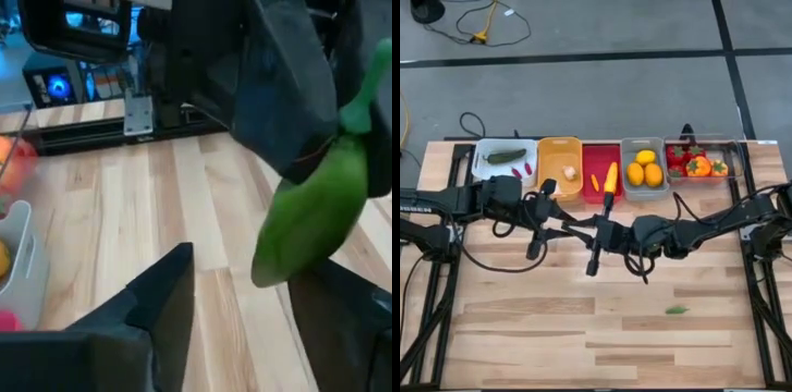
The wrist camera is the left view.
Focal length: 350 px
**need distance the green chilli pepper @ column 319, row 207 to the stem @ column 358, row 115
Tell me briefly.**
0.019 meters or so.

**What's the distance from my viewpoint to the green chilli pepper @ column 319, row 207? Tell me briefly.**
Close to 0.067 meters.

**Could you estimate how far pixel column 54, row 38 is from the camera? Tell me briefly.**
Roughly 0.130 meters.

